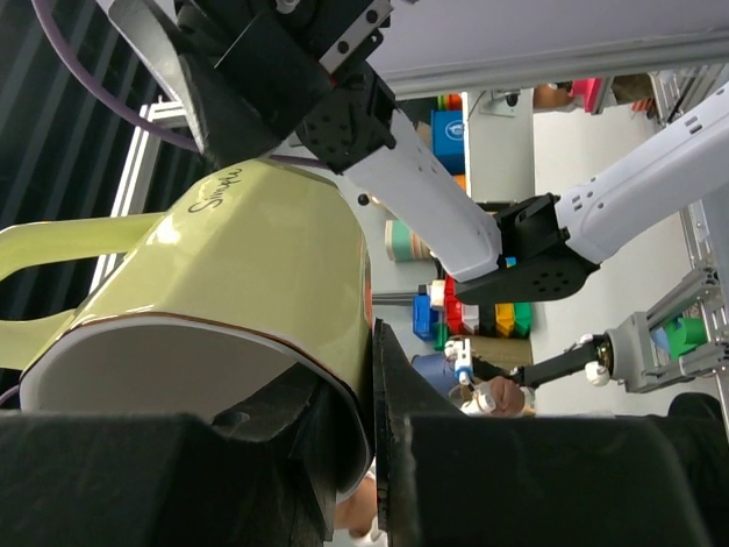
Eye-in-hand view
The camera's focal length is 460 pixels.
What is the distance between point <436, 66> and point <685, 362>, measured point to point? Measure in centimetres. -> 64.5 cm
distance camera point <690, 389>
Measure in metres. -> 1.240 m
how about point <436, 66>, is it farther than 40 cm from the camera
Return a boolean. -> true
